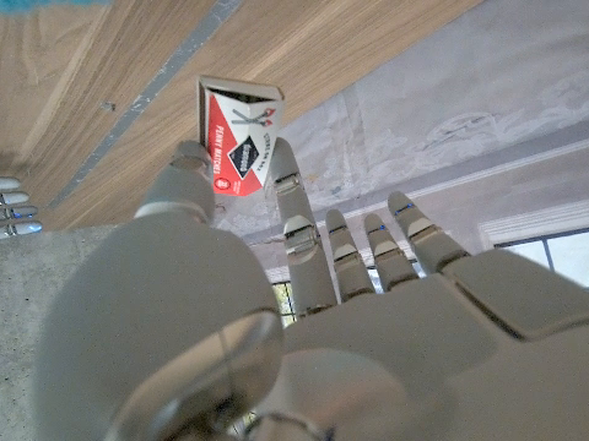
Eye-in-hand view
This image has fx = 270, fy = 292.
Q1. From where this photo was taken, how far away is the spot at (328, 140) in m? A rough figure will do.
A1. About 0.51 m.

Q2. From where this photo was taken, how far away is the spot at (30, 186) in m? A rough figure will do.
A2. About 0.52 m.

Q3. From where this photo was taken, how far away is the spot at (480, 77) in m? A rough figure will do.
A3. About 0.36 m.

Q4. From where this photo was taken, how far away is the spot at (488, 156) in m? A rough figure will do.
A4. About 0.36 m.

Q5. From where this photo was taken, how far away is the spot at (411, 178) in m? A rough figure will do.
A5. About 0.42 m.

Q6. From where this photo was taken, how far away is the spot at (551, 260) in m? A rough figure will do.
A6. About 0.32 m.

Q7. If I'm looking through this camera, how far away is the spot at (344, 25) in m? A rough figure will do.
A7. About 0.33 m.

